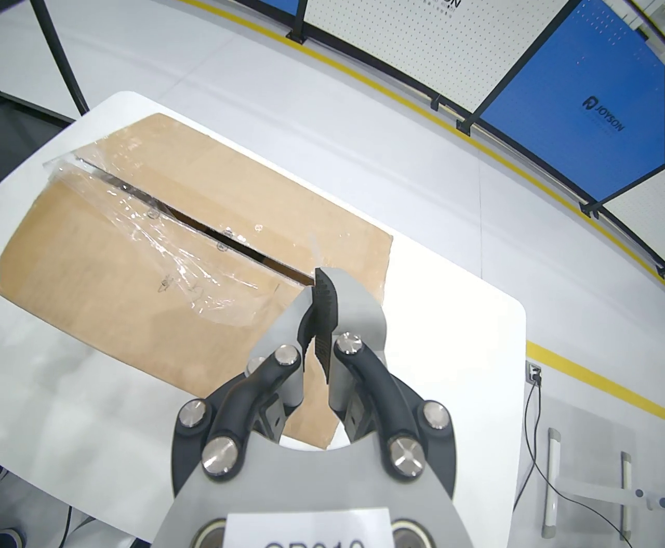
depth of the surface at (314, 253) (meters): 0.25
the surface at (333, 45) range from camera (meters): 1.76
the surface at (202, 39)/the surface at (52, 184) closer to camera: surface at (52, 184)
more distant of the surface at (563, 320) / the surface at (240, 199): surface at (563, 320)
